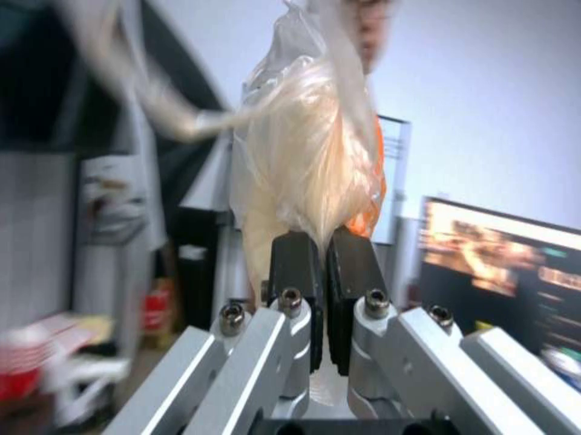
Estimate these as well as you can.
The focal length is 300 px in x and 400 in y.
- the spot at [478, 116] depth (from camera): 2.717 m
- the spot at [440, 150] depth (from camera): 2.722 m
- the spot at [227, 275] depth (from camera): 2.524 m
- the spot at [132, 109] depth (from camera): 0.940 m
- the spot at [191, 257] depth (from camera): 2.496 m
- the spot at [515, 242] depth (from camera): 1.046 m
